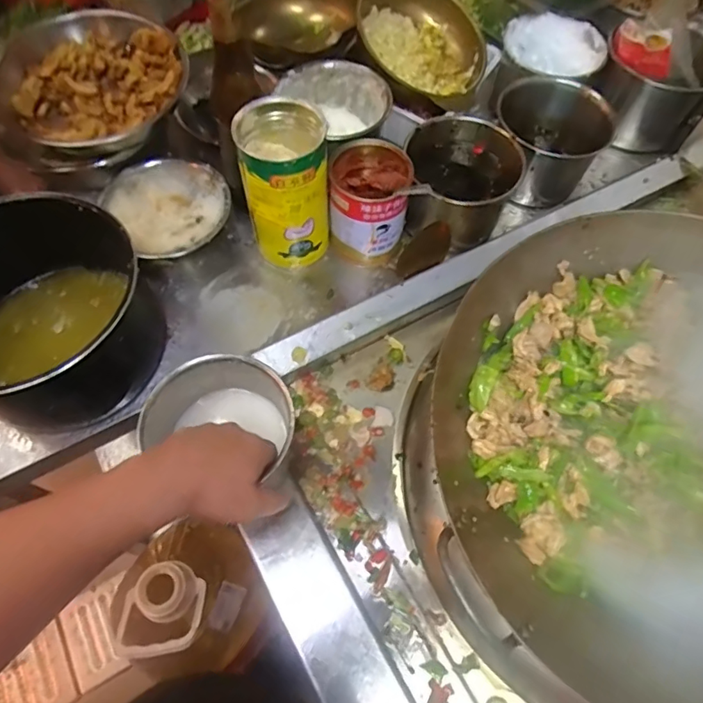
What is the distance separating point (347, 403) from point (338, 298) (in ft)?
0.450

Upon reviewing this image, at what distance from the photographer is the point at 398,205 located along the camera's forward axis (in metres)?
0.585

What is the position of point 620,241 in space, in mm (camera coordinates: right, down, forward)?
(301, -123, 561)

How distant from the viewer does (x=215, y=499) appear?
38.3cm

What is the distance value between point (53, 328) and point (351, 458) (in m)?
0.395

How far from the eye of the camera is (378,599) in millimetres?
534

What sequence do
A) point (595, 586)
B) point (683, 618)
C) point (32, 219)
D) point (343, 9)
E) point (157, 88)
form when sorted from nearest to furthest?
point (683, 618) < point (595, 586) < point (32, 219) < point (157, 88) < point (343, 9)

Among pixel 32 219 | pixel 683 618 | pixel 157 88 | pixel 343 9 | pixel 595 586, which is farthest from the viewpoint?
pixel 343 9

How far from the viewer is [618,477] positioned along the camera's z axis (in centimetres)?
50.3

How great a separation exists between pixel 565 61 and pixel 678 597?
70.4 cm

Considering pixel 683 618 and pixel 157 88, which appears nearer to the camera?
pixel 683 618

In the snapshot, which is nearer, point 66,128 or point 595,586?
point 595,586

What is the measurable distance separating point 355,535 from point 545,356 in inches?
11.34

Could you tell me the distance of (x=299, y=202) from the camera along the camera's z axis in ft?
1.857

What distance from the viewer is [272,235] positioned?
2.048ft

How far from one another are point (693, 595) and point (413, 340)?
0.392m

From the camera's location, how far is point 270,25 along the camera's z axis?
760 mm

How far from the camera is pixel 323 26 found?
80.3cm

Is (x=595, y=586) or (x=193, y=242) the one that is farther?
(x=193, y=242)

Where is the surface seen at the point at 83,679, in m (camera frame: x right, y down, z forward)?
(-0.612, 0.750, 1.149)

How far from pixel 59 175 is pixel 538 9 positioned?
0.727 meters

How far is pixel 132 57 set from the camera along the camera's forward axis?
663mm

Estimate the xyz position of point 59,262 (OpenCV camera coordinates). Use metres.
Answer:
(-0.392, -0.120, 0.675)
